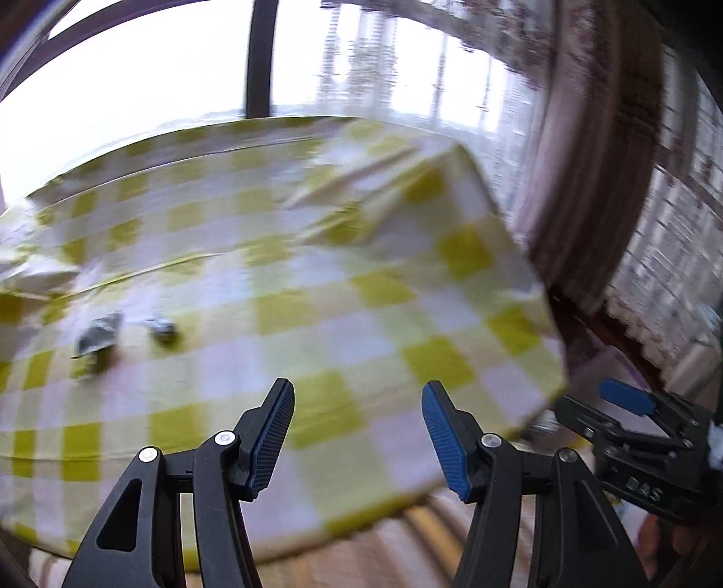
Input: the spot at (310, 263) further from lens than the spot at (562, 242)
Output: no
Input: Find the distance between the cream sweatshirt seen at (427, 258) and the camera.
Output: not visible
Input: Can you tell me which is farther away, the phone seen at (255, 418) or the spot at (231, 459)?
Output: not in view
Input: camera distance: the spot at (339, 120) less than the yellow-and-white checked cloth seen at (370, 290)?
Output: no
